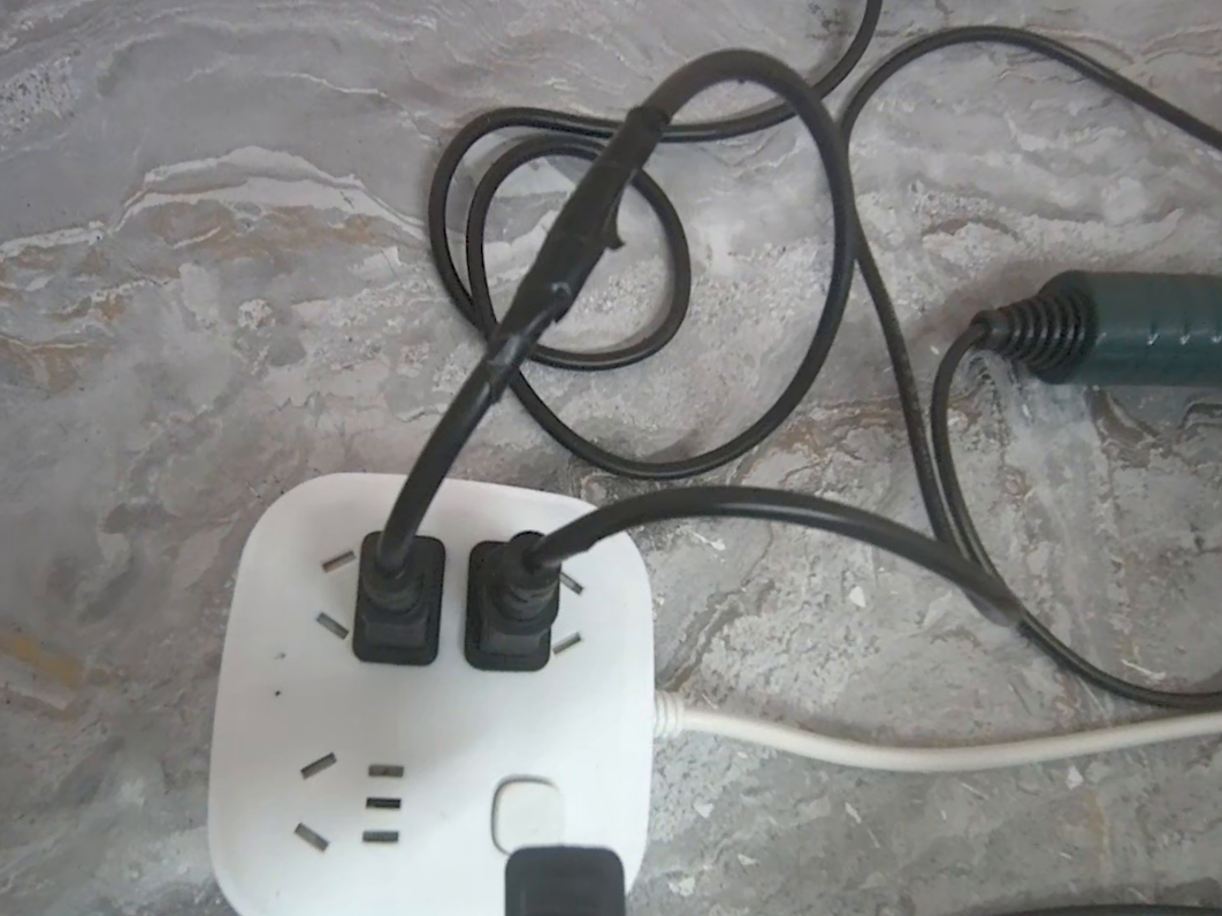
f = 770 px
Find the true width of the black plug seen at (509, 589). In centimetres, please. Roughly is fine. The physical width of the black plug seen at (509, 589) comes out to 2 centimetres.
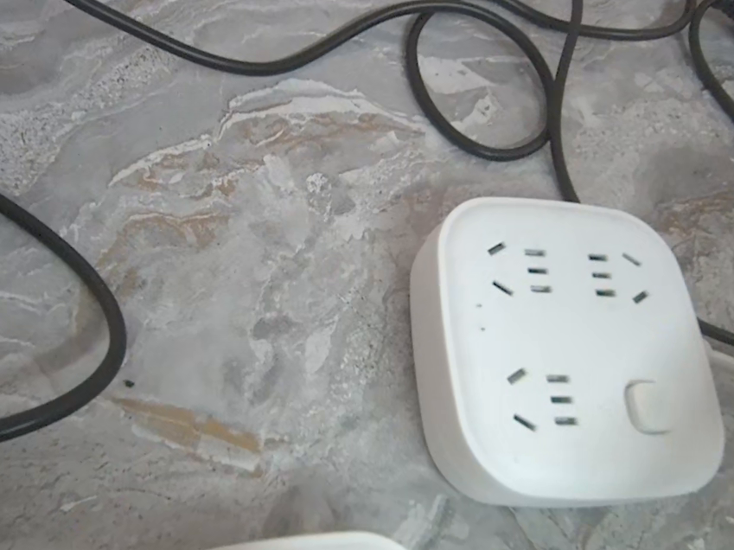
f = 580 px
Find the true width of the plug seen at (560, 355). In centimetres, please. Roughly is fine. The physical width of the plug seen at (560, 355) comes out to 10 centimetres.
